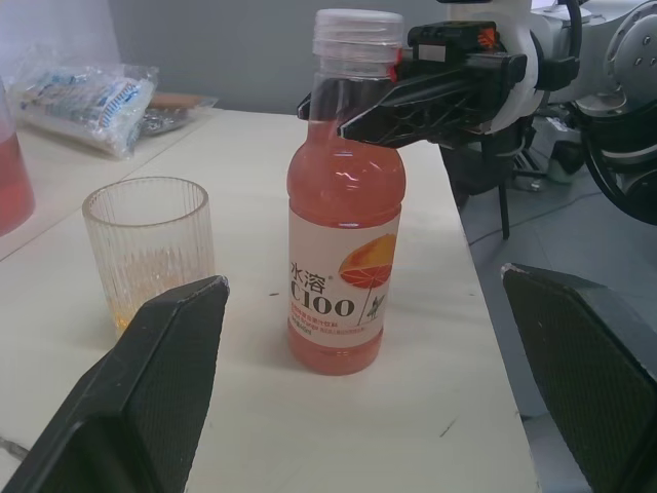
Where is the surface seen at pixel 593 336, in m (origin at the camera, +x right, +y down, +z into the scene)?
(0.046, 0.015, 0.068)

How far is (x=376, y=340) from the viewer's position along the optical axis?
9.76 inches

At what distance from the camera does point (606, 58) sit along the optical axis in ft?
0.806

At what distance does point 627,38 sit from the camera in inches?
9.31

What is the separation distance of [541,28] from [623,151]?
137 mm

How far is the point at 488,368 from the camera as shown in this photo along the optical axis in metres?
0.256

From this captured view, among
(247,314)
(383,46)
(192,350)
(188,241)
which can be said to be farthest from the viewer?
(247,314)

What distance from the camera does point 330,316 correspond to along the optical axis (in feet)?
0.744

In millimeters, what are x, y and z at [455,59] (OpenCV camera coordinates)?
(65, -93, 200)

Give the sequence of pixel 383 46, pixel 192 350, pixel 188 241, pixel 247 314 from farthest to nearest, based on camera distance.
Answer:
1. pixel 247 314
2. pixel 188 241
3. pixel 383 46
4. pixel 192 350

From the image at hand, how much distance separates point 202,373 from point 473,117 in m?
0.182

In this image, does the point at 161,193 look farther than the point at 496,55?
Yes

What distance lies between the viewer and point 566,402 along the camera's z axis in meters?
0.075

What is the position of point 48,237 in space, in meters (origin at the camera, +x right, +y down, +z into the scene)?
(-0.249, -0.007, 0.361)

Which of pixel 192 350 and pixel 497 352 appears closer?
pixel 192 350

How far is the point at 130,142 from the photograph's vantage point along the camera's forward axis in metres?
0.521

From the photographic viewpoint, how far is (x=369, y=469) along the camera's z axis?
199 millimetres

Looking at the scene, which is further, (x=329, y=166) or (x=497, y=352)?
(x=497, y=352)

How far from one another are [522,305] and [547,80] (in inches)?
7.44

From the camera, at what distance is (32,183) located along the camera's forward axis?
1.447 feet

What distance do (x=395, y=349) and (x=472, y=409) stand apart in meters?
0.059

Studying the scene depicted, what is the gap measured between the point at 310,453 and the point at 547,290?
16.5 cm

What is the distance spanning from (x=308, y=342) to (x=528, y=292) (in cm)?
17.0
